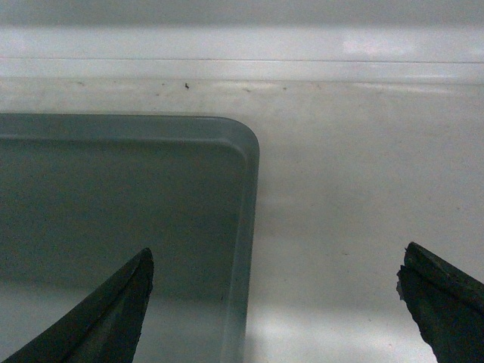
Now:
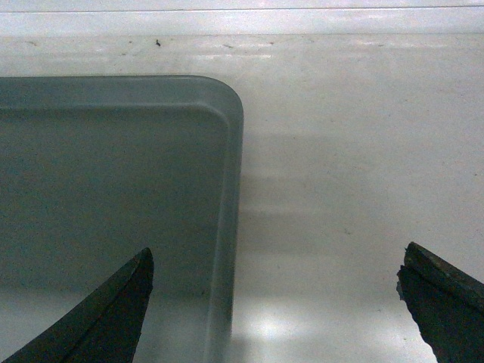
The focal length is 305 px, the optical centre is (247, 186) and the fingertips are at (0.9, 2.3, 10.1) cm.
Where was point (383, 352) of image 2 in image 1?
[372, 355]
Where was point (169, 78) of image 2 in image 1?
[196, 118]
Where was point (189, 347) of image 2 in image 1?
[207, 344]
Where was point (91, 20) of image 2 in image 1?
[132, 65]
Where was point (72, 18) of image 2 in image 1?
[116, 64]
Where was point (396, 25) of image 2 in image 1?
[394, 76]
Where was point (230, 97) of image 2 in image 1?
[248, 136]
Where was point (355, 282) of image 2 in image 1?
[350, 295]
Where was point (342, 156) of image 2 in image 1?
[343, 189]
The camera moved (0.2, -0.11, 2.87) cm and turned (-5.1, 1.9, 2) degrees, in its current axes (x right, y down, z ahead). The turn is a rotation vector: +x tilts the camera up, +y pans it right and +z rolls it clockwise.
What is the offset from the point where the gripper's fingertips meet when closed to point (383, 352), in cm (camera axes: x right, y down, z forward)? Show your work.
Same point in image 1: (372, 355)
Lens distortion: small
Without the rotation = (372, 355) rotated by (5.1, -1.9, -2) degrees = (360, 315)
Shift in y = 315 - 352 = -37 px
Pixels from centre = 315 - 186 = 129 px
Depth = (focal length * move down - pixels from centre * move ahead) / shift = (305 * (-0.11) - 129 * 2.87) / (-37) = (-33.55 - 370.23) / (-37) = -403.78 / (-37) = 10.9 cm
Right of the camera = (x - centre x) * depth / focal length = (383 - 247) * 10.9 / 305 = 4.9 cm
Down from the camera = (y - centre y) * depth / focal length = (352 - 186) * 10.9 / 305 = 5.9 cm
Offset = (right, down, depth) - fingertips = (4.9, 5.9, 10.9) - (0.9, 2.3, 10.1) = (4.0, 3.6, 0.8) cm
Would the fingertips close on that exact spot? no
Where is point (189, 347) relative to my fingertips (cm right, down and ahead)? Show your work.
Same point in image 1: (207, 344)
Lens distortion: small
Without the rotation = (207, 344) rotated by (5.1, -1.9, -2) degrees = (203, 313)
Shift in y = 313 - 347 = -34 px
Pixels from centre = 313 - 186 = 127 px
Depth = (focal length * move down - pixels from centre * move ahead) / shift = (305 * (-0.11) - 127 * 2.87) / (-34) = (-33.55 - 364.49) / (-34) = -398.04 / (-34) = 11.7 cm
Right of the camera = (x - centre x) * depth / focal length = (189 - 247) * 11.7 / 305 = -2.2 cm
Down from the camera = (y - centre y) * depth / focal length = (347 - 186) * 11.7 / 305 = 6.2 cm
Offset = (right, down, depth) - fingertips = (-2.2, 6.2, 11.7) - (0.9, 2.3, 10.1) = (-3.1, 3.9, 1.6) cm
Would the fingertips close on that exact spot? no
